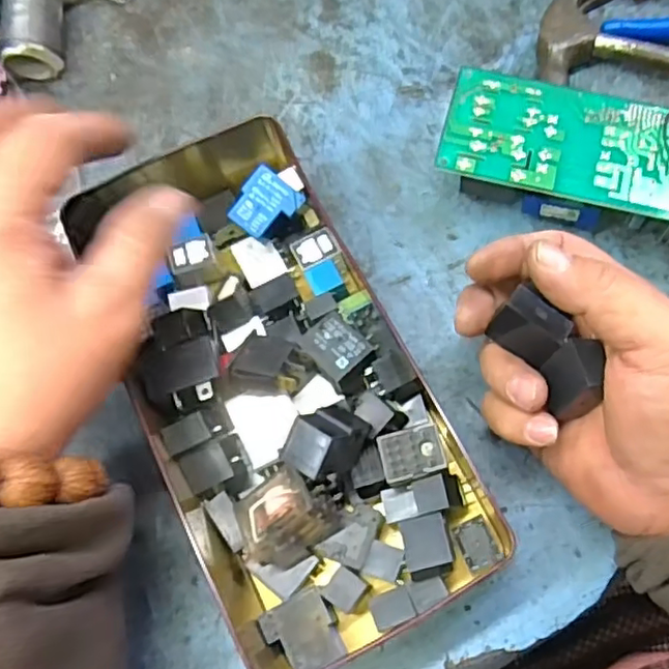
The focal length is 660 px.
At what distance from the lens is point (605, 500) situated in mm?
260

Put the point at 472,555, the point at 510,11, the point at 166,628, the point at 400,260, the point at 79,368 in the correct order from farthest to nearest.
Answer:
the point at 510,11, the point at 400,260, the point at 166,628, the point at 472,555, the point at 79,368

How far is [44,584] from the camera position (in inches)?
9.06

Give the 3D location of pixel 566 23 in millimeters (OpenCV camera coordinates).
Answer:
(138, -182, 375)

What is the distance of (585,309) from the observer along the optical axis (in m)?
0.239

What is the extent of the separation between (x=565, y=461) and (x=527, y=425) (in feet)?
0.097

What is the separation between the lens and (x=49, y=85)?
44.0 centimetres

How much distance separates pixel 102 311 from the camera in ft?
0.826

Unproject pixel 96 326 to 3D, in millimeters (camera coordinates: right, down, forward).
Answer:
(-81, -2, 251)

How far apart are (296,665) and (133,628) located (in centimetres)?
8.6

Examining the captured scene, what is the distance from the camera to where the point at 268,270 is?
0.353 m

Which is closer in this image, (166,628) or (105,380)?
(105,380)

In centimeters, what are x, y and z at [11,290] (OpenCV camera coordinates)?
(-10.2, -1.3, 23.8)

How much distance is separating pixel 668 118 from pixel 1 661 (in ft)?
1.188

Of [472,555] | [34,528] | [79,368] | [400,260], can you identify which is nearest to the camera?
[34,528]

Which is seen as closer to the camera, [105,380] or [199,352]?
[105,380]

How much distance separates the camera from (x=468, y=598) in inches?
11.46

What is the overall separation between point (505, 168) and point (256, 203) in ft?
0.412

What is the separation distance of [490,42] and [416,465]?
0.905 ft

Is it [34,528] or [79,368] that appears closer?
[34,528]

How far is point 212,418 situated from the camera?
304 millimetres

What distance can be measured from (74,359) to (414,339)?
0.165 m

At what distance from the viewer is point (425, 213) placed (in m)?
0.369
